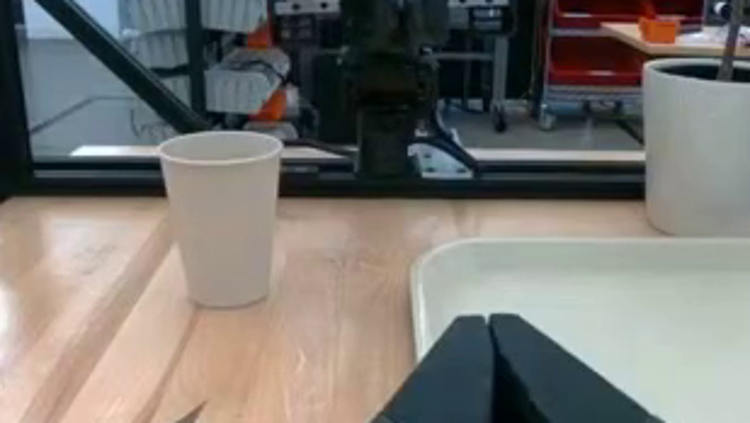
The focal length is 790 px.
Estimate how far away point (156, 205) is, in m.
0.710
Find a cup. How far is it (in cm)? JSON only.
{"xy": [224, 217], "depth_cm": 49.8}
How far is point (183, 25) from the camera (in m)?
2.686
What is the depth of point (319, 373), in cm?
45.0
